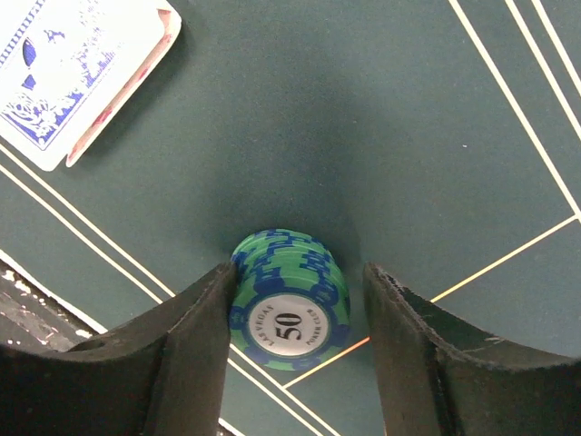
Operator: Can you tell me whether the surface at x=545, y=133 or the surface at x=2, y=281 is closer to the camera?
Robot: Going with the surface at x=545, y=133.
Operator: How far into the scene is the surface at x=347, y=188, counting from the camera in centimetres?
Robot: 14.7 cm.
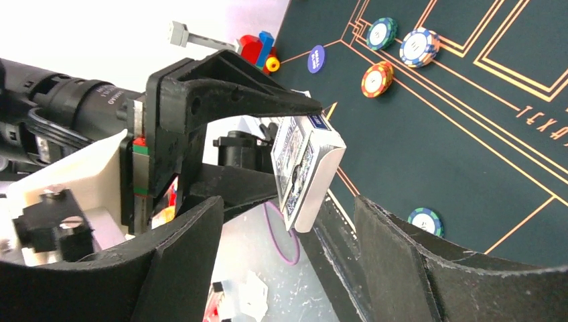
Operator: Can you tell me whether the surface at x=143, y=14 or the surface at x=106, y=213 is closer to the camera?
Robot: Going with the surface at x=106, y=213.
Operator: How far into the scene is the surface at x=304, y=274, counting from the camera in centimetres?
Robot: 50.3 cm.
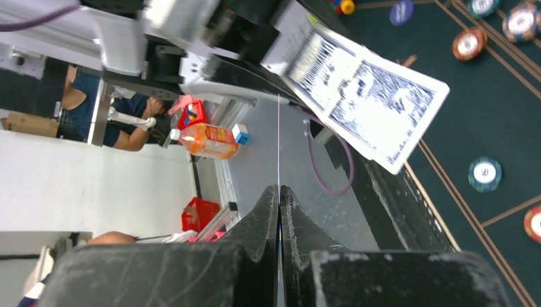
Operator: Can you tell me whether the surface at x=102, y=199 or the surface at x=34, y=91 is closer to the camera?
Robot: Going with the surface at x=34, y=91.
Operator: How far into the scene is the surface at x=460, y=131, counting from the camera in centimetres?
Robot: 43.2 cm.
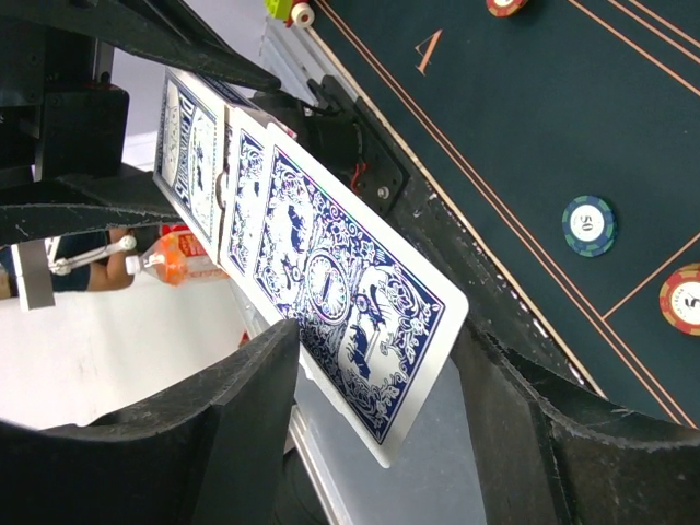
Operator: Can you tell me whether the surface at x=37, y=296 or the surface at x=385, y=160 is closer to the camera?
Robot: Going with the surface at x=385, y=160.
Operator: How far into the scene is the surface at x=272, y=424, counting from the camera in centimetres?
Robot: 11.5 cm.
